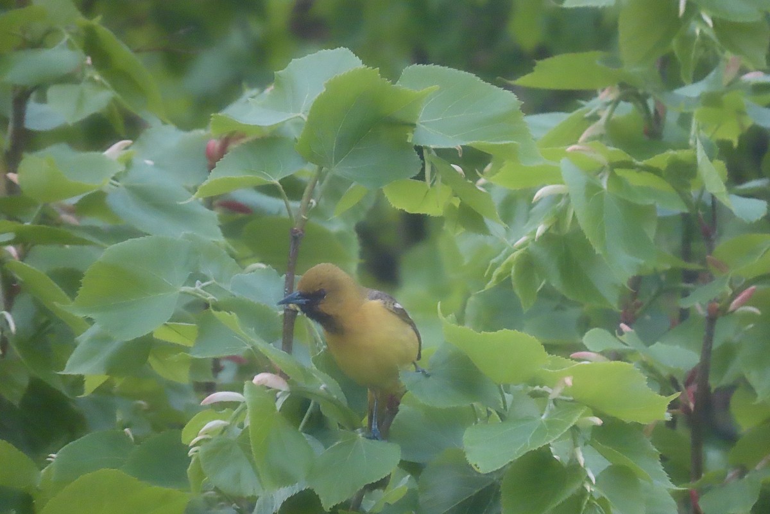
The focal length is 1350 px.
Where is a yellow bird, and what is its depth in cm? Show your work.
Position in the image: (361, 335)
Edges: (316, 266), (400, 398)
Apparent size = √((400 - 316)² + (398 - 266)²) = 156 px
Real size ≈ 8.3 cm
Depth = focal length × real size / apparent size = 1350 × 8.3 / 156 = 71.8 cm
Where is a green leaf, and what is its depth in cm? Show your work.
Position in the image: (294, 88)
Edges: (212, 122), (351, 53)
Apparent size = √((351 - 212)² + (122 - 53)²) = 155 px
Real size ≈ 7.4 cm
Depth = focal length × real size / apparent size = 1350 × 7.4 / 155 = 64.5 cm
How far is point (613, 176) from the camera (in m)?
0.716
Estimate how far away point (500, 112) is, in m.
0.607
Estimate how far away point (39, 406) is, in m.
0.732
